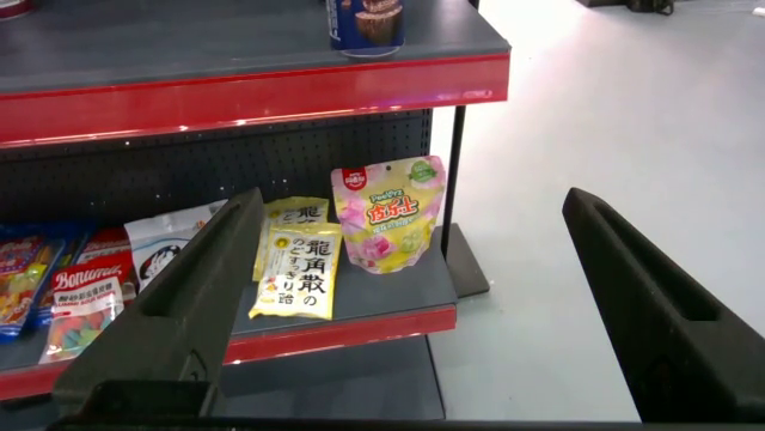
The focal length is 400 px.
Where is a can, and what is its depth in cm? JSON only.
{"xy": [365, 19], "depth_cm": 30.9}
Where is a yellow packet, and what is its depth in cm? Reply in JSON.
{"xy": [295, 287], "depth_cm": 64.8}
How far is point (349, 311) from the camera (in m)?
0.645
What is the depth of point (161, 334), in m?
0.075
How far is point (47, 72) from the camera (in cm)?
31.9
